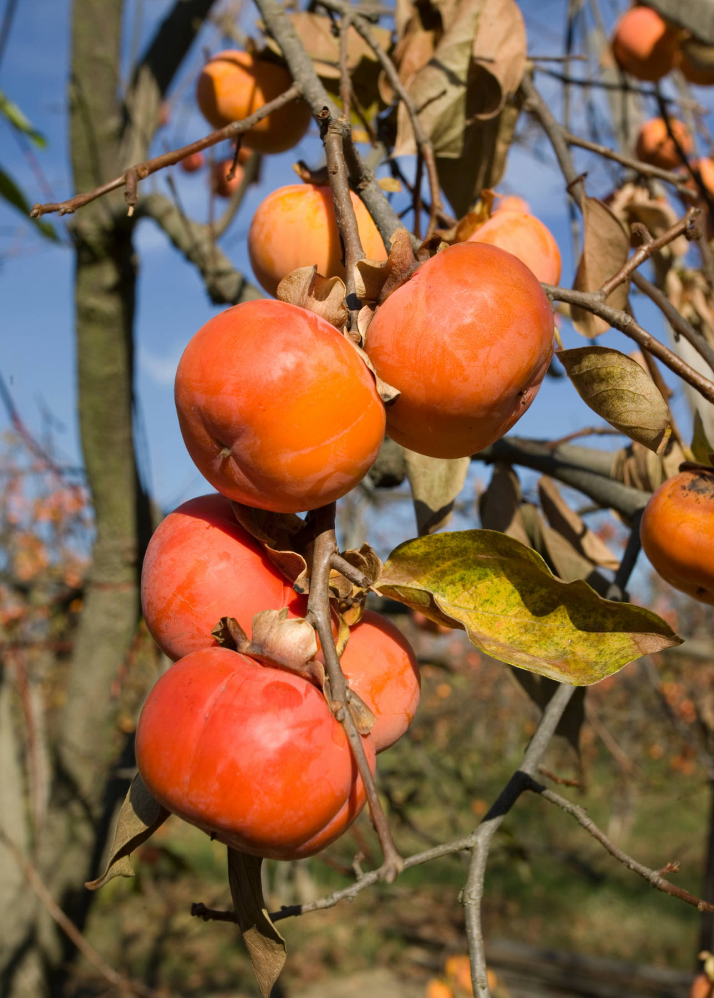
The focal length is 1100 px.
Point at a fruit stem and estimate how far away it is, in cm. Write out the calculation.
Location: (338, 677)
Endpoints: (308, 515), (386, 880)
Apparent span = sqrt((386 - 308)^2 + (880 - 515)^2) = 373 px
Real span: about 10.5 cm
Distance from the camera = focal length * real span / apparent span = 1100 * 10.5 / 373 = 31.0 cm
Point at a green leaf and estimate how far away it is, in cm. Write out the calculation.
Location: (521, 605)
Endpoints: (390, 557), (677, 643)
Apparent span = sqrt((677 - 390)^2 + (643 - 557)^2) = 300 px
Real span: about 9.5 cm
Distance from the camera = focal length * real span / apparent span = 1100 * 9.5 / 300 = 34.8 cm
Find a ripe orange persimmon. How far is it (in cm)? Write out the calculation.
Location: (249, 755)
Endpoints: (152, 690), (351, 821)
Apparent span = sqrt((351 - 152)^2 + (821 - 690)^2) = 238 px
Real span: about 6.7 cm
Distance from the camera = focal length * real span / apparent span = 1100 * 6.7 / 238 = 31.0 cm
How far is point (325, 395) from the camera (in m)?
0.32
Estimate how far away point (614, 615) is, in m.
0.34
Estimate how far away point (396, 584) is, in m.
0.34
